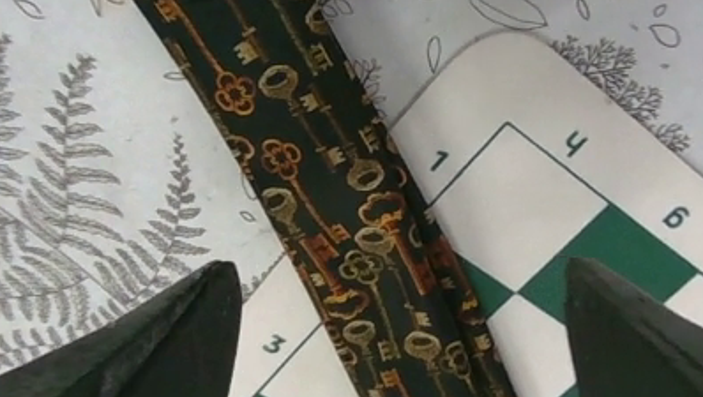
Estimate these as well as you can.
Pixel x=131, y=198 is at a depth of 207 mm.
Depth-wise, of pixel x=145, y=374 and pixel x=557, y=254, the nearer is pixel x=145, y=374.
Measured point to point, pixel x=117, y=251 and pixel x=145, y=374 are 123 mm apart.
